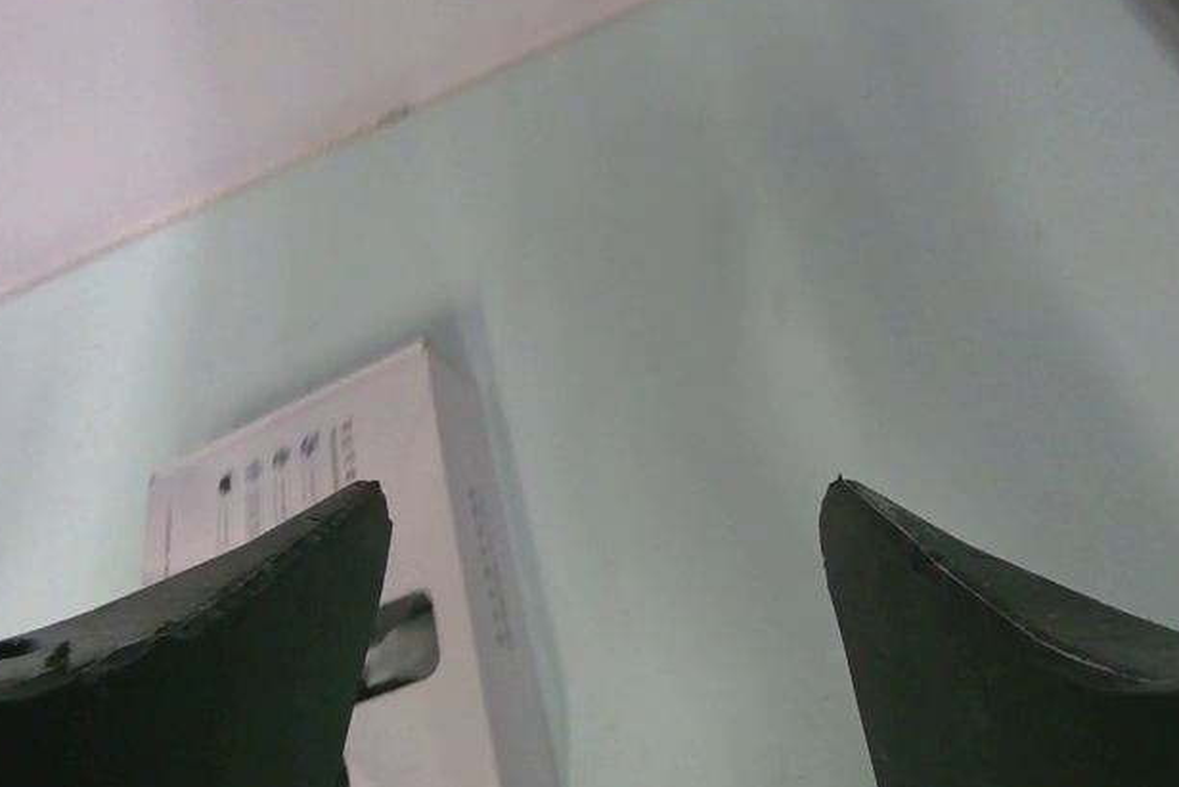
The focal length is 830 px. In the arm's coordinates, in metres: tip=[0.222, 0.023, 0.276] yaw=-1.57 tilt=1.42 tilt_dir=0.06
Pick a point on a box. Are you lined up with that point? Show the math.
Box: at (448, 745)
Going straight down, the gripper lands at: (839, 720)
Gap right in the image: about -0.160 m
Gap up in the image: about -0.009 m
Image right, in the arm's axes = (cos(yaw), sin(yaw)) = (cos(-1.57), sin(-1.57)) = (0.001, -1.000)
Image up, in the arm's axes = (-sin(yaw), cos(yaw)) = (1.000, 0.001)
Move = gap right * image right + gap up * image up = -0.160 * (0.001, -1.000) + (-0.009) * (1.000, 0.001) = (-0.009, 0.160) m
New position = tip + move = (0.222, 0.023) + (-0.009, 0.160) = (0.213, 0.183) m
Distance to move = sqrt((-0.009)^2 + 0.160^2) = 0.160 m
Lined up (within 0.02 m)? 0.160 >= 0.02, so no
